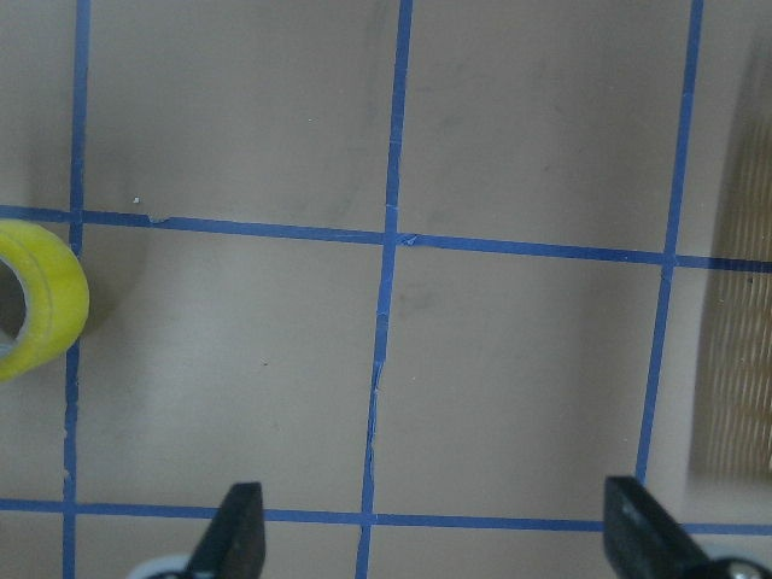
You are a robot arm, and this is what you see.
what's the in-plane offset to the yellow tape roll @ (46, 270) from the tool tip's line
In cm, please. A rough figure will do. Needs 24 centimeters to the left and 5 centimeters up to point at the yellow tape roll @ (46, 270).
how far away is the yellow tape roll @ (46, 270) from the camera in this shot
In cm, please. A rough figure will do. Its depth is about 37 centimeters.
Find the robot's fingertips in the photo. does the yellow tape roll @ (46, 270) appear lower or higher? In the photo, the yellow tape roll @ (46, 270) appears higher than the robot's fingertips.
